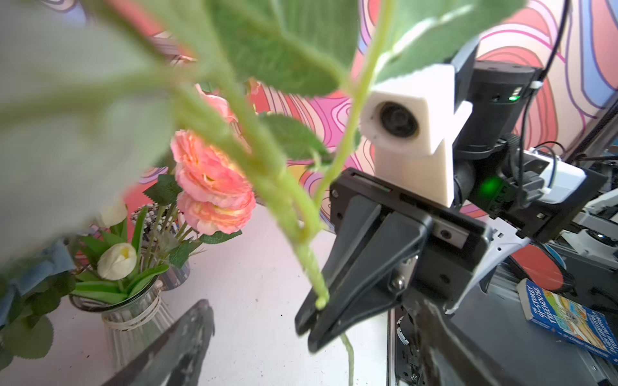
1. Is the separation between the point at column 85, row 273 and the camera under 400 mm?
yes
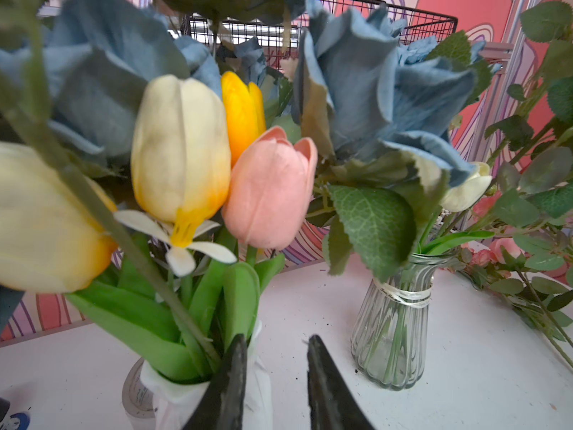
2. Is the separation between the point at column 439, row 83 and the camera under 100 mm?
yes
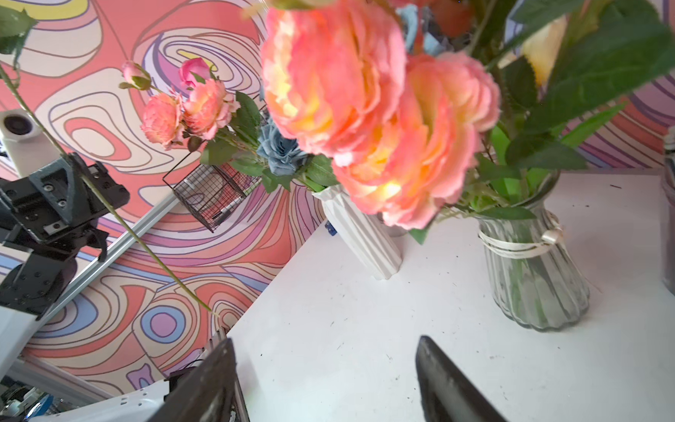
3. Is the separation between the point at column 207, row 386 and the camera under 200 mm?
yes
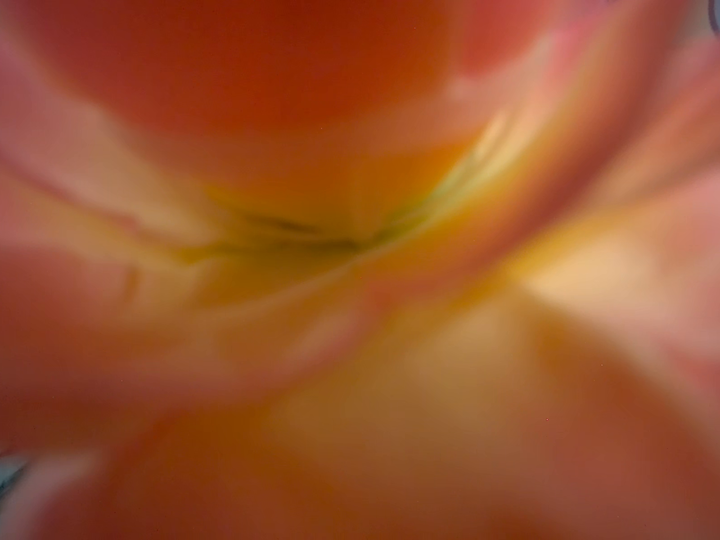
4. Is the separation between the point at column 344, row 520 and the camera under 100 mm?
yes
